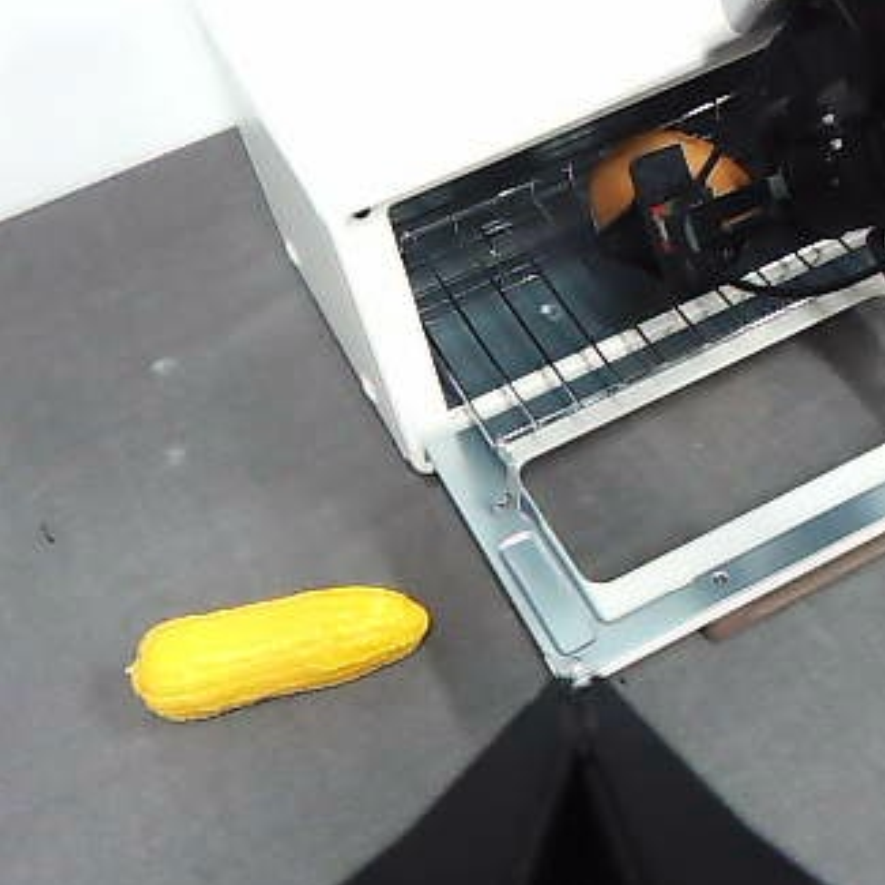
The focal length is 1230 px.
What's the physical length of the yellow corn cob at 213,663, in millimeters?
134 millimeters
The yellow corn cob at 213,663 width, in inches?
1.7 inches
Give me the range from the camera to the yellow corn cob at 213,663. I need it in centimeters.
55.9 centimeters
